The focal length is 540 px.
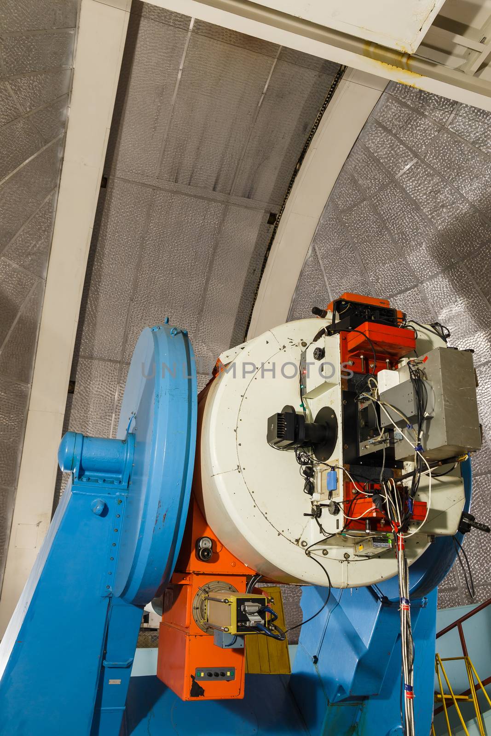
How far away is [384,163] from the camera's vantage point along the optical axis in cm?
395

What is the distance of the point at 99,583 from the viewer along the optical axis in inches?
79.6

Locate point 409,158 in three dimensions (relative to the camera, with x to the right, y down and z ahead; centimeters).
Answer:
(113, -144, 369)

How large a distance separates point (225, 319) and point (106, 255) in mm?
1194

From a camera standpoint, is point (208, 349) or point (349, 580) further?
point (208, 349)

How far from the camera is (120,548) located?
2.07 m

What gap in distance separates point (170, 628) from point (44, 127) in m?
3.47

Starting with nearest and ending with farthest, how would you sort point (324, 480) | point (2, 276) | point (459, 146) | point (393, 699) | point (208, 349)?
point (324, 480) → point (393, 699) → point (459, 146) → point (2, 276) → point (208, 349)

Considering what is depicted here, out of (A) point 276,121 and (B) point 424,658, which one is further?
(A) point 276,121

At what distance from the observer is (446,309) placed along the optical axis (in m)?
3.58

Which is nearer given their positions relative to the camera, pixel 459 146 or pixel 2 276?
pixel 459 146

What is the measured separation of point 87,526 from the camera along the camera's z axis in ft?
6.79

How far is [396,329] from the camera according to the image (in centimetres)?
180

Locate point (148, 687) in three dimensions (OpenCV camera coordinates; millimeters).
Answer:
(-401, 1317, 2211)

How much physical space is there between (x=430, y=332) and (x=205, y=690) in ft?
5.02

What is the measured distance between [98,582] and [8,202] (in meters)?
3.01

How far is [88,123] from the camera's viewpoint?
394cm

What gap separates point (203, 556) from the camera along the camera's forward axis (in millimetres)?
1936

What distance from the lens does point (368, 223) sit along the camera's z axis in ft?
13.5

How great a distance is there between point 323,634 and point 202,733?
64 cm

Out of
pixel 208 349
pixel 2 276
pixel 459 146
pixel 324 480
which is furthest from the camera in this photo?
pixel 208 349

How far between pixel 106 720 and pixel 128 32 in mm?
4031

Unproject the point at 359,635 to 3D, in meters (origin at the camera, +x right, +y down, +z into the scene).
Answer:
(0.46, 1.09, 2.17)
